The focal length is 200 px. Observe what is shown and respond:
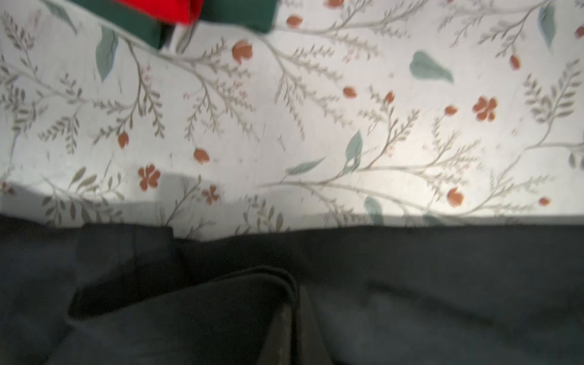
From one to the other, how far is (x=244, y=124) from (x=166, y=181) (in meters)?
0.066

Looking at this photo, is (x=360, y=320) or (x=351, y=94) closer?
(x=360, y=320)

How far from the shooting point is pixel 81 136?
0.145 m

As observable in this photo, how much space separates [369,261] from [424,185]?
0.061 m

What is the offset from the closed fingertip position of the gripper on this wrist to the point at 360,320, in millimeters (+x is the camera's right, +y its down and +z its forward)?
(41, 25, 27)

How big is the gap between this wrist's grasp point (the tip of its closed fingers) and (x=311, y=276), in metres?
0.035

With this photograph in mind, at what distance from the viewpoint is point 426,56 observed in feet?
0.465

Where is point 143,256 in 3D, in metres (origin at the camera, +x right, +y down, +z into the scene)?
(-0.092, 0.043, 0.127)

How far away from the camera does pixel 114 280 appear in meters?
0.122

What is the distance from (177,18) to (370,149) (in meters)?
0.133

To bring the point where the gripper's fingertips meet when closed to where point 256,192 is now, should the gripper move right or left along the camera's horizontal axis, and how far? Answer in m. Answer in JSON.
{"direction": "left", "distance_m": 0.023}

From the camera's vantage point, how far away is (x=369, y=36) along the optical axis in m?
0.143

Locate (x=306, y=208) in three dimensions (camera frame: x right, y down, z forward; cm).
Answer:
(1.0, 1.7, 14.0)

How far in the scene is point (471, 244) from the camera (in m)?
0.132

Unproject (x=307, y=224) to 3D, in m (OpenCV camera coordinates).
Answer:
(0.011, 0.026, 0.139)

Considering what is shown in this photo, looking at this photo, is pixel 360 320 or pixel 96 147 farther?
pixel 96 147

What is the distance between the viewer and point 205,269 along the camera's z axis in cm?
13.1

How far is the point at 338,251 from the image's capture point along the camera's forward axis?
0.426 ft

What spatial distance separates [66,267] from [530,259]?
295 mm

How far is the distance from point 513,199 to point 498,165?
0.078 ft

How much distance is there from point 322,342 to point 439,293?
0.103 m

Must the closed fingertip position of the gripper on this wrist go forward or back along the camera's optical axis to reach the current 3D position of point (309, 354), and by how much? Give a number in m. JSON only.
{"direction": "back", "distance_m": 0.034}

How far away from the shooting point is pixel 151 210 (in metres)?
0.142

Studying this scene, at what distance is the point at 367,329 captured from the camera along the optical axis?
0.121m
